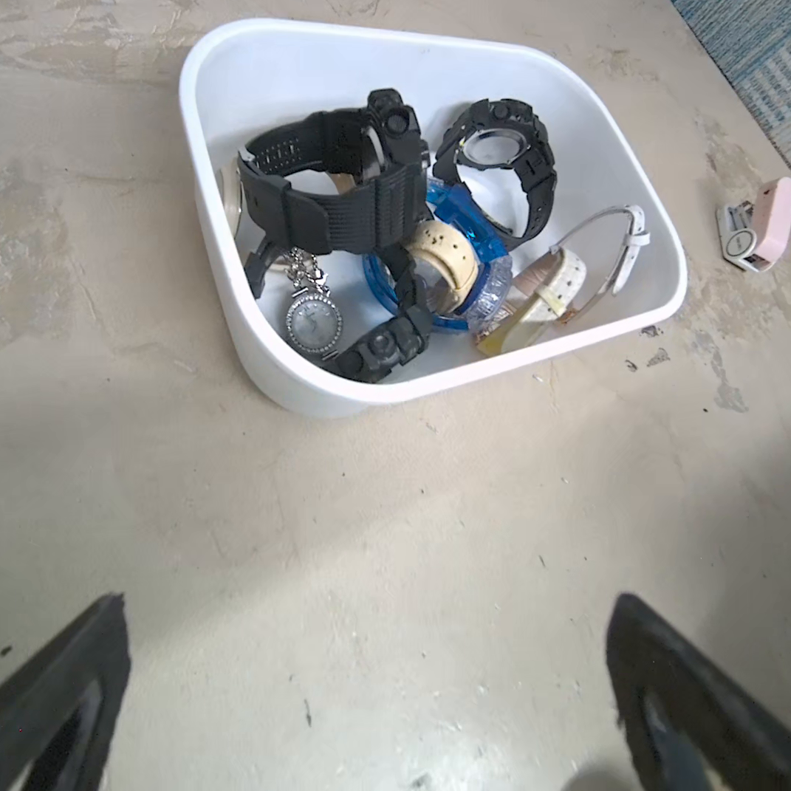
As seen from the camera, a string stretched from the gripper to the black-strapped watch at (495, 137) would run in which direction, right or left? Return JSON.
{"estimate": "right"}
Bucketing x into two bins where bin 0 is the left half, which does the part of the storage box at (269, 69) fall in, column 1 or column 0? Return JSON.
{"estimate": "column 0"}
